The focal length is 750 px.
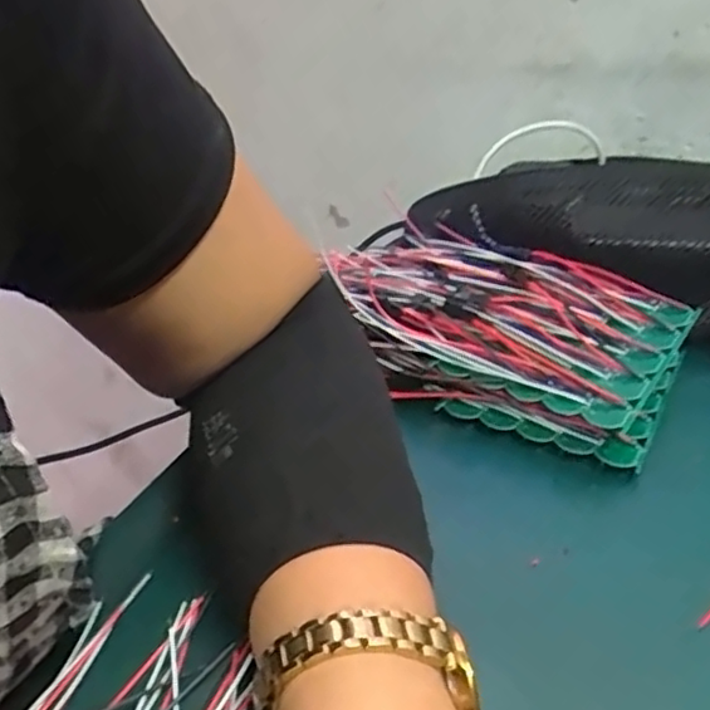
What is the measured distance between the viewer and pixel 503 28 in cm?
52.4

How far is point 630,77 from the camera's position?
495 millimetres

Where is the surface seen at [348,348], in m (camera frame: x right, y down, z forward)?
(-0.003, -0.002, 0.306)

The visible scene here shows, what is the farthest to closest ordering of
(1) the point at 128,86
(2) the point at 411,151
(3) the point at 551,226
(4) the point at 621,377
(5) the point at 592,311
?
(2) the point at 411,151 > (3) the point at 551,226 > (5) the point at 592,311 > (4) the point at 621,377 > (1) the point at 128,86

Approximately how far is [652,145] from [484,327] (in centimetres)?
23.6

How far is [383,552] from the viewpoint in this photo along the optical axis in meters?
0.223

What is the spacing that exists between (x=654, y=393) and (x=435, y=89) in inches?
12.21

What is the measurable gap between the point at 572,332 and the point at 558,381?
3.6cm

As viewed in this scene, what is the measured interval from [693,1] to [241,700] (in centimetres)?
51.7

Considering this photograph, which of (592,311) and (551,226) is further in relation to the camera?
(551,226)

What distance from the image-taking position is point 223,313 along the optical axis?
285 mm

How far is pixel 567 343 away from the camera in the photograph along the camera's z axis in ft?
1.183

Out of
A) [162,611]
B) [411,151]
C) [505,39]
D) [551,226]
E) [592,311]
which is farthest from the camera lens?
[411,151]

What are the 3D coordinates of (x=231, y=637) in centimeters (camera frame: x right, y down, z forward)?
(-4.3, 10.0, 25.8)

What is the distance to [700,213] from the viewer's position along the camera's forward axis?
0.438 meters

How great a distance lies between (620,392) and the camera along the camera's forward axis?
13.23 inches

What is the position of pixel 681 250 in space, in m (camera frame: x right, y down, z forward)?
(0.182, -0.058, 0.420)

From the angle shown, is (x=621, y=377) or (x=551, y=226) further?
(x=551, y=226)

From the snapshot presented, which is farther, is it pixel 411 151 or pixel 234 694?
pixel 411 151

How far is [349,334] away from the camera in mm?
314

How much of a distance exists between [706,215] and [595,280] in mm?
99

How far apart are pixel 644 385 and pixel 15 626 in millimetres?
272

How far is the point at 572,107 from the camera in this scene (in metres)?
0.548
